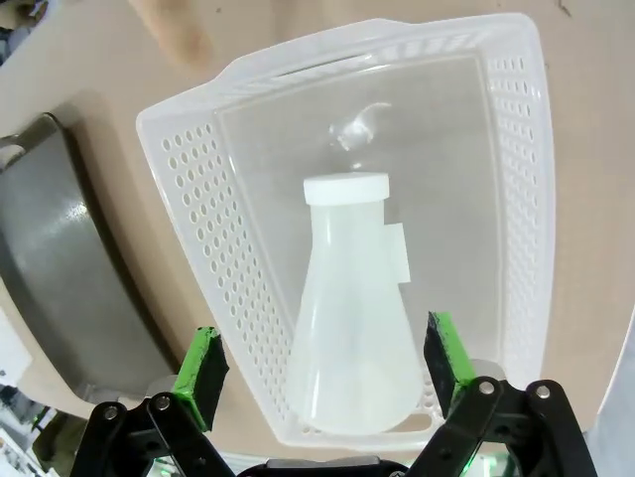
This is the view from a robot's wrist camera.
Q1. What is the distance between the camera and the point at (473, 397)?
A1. The point at (473, 397) sits about 4 inches away.

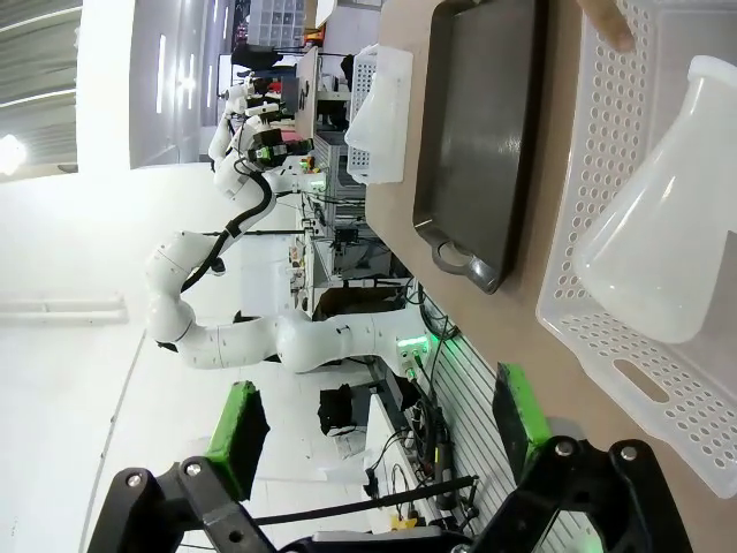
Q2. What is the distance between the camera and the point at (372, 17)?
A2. The point at (372, 17) sits about 141 inches away.

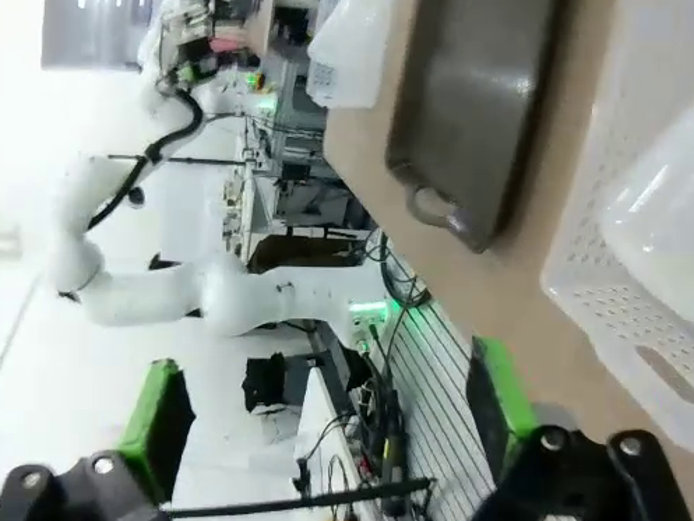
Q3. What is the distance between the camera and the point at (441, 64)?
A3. The point at (441, 64) sits about 23 inches away.

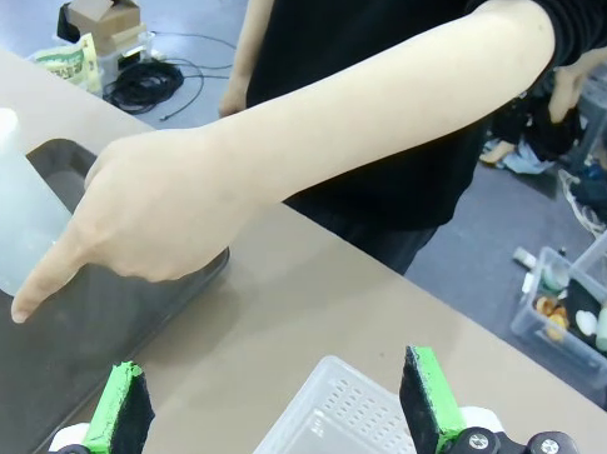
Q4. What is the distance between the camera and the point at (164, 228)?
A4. The point at (164, 228) sits about 9 inches away.

